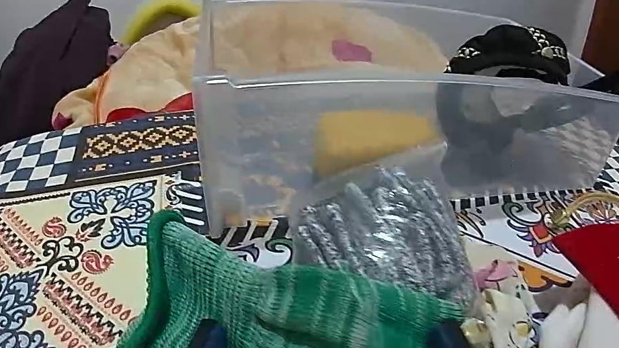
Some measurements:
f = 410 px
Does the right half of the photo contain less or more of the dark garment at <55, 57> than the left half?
Less.
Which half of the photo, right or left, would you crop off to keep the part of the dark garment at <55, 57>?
Right.
